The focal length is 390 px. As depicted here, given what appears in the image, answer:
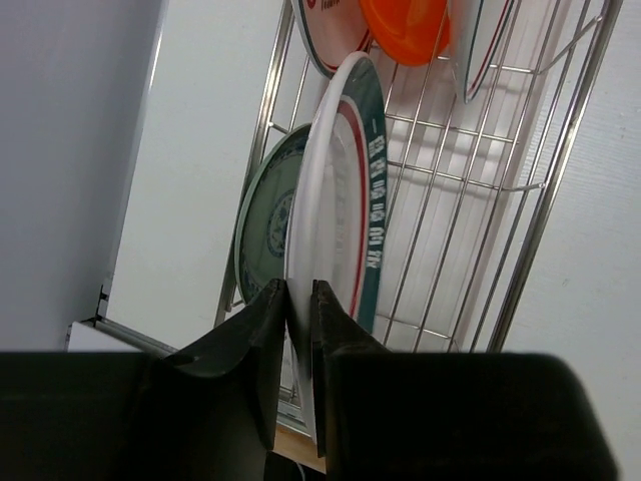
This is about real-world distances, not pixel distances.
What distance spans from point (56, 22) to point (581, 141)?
473 mm

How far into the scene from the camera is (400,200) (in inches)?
14.23

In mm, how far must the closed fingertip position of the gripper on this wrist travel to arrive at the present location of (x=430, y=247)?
238

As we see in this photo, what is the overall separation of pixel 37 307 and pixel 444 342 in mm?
437

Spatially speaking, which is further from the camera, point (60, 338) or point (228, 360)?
point (60, 338)

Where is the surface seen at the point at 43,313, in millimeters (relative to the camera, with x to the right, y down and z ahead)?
(-307, 78, 444)

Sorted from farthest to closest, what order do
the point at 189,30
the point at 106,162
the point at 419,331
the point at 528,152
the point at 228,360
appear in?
the point at 106,162, the point at 189,30, the point at 419,331, the point at 528,152, the point at 228,360

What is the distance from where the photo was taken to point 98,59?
40.3 centimetres

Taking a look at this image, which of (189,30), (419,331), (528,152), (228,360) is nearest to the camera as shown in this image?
(228,360)

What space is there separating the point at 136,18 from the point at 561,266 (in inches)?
19.33

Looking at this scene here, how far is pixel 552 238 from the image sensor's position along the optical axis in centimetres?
33.7

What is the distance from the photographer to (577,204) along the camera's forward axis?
12.97 inches

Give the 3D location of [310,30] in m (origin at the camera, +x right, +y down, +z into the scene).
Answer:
(-0.001, -0.127, 0.232)

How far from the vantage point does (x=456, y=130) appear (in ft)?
1.122

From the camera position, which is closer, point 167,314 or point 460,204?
point 460,204

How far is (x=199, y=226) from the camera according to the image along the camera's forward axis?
430 millimetres

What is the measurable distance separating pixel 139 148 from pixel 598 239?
46.5 cm

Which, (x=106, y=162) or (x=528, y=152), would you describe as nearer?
(x=528, y=152)

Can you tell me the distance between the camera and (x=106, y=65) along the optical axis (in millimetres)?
413

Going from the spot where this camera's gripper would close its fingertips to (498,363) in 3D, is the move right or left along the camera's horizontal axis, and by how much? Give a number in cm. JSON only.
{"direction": "right", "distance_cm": 2.1}

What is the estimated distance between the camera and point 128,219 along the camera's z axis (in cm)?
45.7

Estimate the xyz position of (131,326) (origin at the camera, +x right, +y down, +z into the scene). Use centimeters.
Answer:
(-21.7, 9.8, 46.8)

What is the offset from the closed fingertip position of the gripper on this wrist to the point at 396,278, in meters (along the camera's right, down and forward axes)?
(0.083, 0.015, 0.220)

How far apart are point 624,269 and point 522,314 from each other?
87 mm

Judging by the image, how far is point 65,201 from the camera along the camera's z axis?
421 mm

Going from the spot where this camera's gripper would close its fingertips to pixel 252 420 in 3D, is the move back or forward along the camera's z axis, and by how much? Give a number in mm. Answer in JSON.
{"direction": "back", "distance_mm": 75}

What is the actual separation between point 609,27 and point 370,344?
0.220 meters
